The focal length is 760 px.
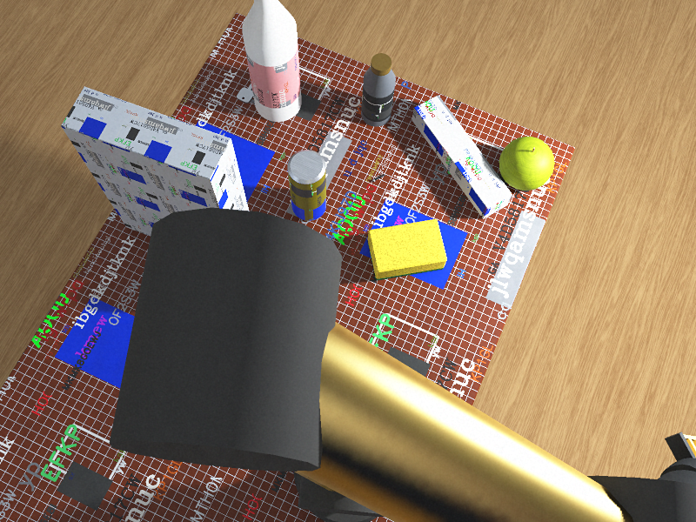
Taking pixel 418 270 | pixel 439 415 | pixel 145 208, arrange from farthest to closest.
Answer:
pixel 418 270
pixel 145 208
pixel 439 415

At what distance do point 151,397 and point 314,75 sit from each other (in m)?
0.968

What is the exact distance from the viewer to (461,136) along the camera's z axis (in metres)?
1.174

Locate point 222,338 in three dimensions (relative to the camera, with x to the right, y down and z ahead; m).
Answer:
(-0.060, 0.037, 0.362)

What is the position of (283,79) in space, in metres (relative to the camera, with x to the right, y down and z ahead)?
(-0.095, -0.266, 1.116)

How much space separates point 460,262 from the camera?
1142 mm

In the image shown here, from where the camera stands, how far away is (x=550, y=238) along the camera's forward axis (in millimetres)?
2100

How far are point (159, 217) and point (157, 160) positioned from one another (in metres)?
0.197

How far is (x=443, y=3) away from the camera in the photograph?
7.781ft

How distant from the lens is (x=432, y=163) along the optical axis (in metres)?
1.199

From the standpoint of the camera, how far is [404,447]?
40.8 centimetres

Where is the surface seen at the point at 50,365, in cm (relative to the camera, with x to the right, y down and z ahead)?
(-42.2, 14.8, 107.5)

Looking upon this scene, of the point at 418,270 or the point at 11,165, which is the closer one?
the point at 418,270

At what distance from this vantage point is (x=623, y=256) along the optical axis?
6.844ft

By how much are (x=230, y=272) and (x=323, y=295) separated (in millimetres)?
53

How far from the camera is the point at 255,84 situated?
1144mm

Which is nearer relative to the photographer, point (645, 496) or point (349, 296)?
point (645, 496)

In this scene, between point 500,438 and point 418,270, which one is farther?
point 418,270

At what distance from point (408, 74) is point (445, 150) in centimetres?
117.9

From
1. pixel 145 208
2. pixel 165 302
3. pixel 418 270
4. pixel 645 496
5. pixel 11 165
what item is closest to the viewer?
pixel 165 302

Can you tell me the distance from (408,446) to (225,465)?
0.107 m

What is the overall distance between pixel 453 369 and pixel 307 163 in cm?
35.8

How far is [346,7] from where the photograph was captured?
2.360 meters
